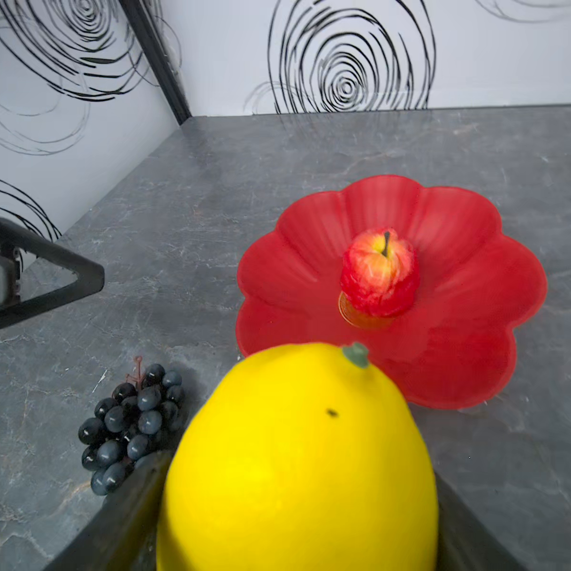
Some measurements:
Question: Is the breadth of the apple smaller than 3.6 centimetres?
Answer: No

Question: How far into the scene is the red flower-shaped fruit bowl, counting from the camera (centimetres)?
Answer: Around 26.2 centimetres

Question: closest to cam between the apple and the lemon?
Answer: The lemon

